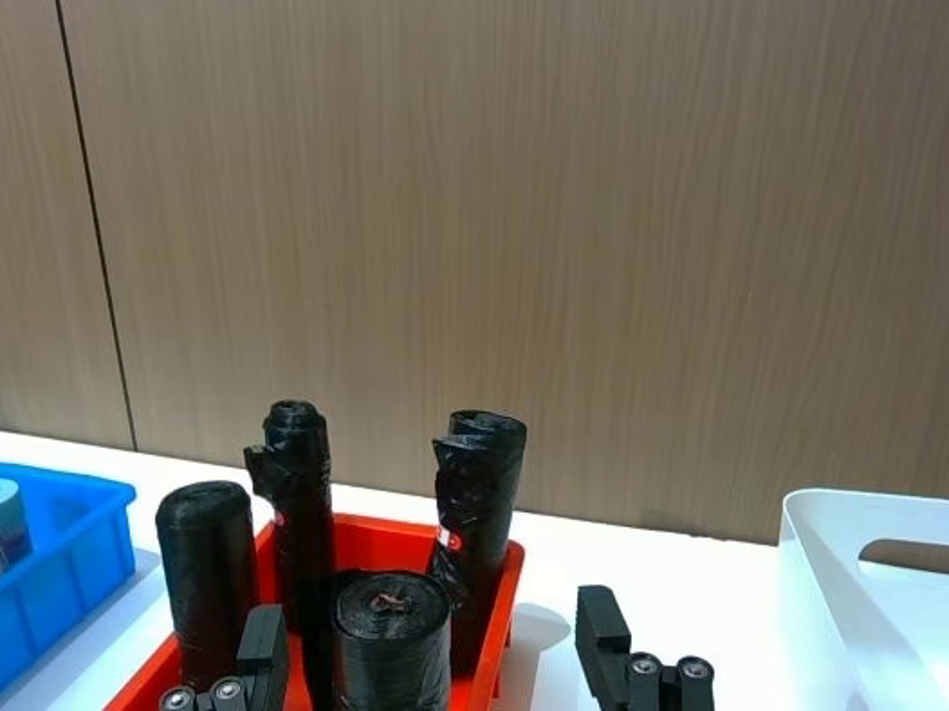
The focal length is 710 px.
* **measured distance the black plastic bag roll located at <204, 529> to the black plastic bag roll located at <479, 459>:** 16.1 cm.
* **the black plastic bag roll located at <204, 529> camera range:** 33.0 cm.
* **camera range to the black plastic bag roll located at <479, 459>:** 41.3 cm.
